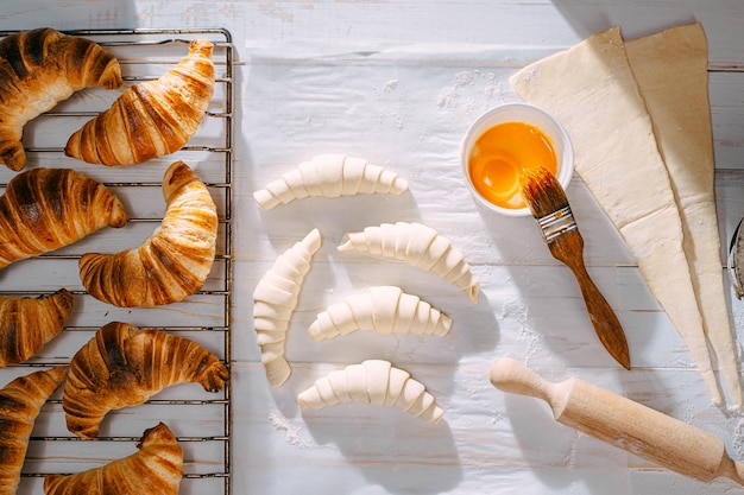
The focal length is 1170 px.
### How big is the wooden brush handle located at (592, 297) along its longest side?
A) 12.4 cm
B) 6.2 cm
A) 12.4 cm

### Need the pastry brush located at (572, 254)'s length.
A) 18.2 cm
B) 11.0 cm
A) 18.2 cm

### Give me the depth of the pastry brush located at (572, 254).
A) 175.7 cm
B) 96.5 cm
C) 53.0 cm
B) 96.5 cm

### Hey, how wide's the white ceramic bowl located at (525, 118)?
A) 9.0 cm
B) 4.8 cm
A) 9.0 cm

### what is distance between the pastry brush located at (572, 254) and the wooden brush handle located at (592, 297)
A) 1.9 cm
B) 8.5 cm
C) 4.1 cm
C) 4.1 cm

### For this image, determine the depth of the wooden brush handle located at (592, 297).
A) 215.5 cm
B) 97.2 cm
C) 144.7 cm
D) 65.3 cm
B) 97.2 cm

